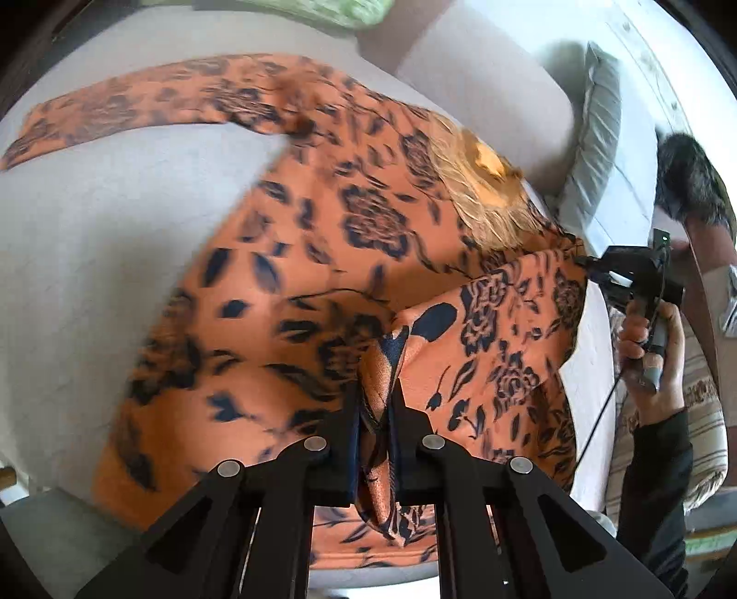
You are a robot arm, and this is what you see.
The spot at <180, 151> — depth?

7.4 inches.

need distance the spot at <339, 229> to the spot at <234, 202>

3.6 inches.

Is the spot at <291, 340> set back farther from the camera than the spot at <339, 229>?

No.

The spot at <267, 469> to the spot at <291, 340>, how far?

4.9 inches.

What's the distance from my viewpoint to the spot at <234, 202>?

8.0 inches.

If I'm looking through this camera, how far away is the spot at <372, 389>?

4.0 inches.

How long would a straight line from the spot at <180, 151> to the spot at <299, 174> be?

4.6 inches.

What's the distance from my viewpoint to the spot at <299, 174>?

9.1 inches.

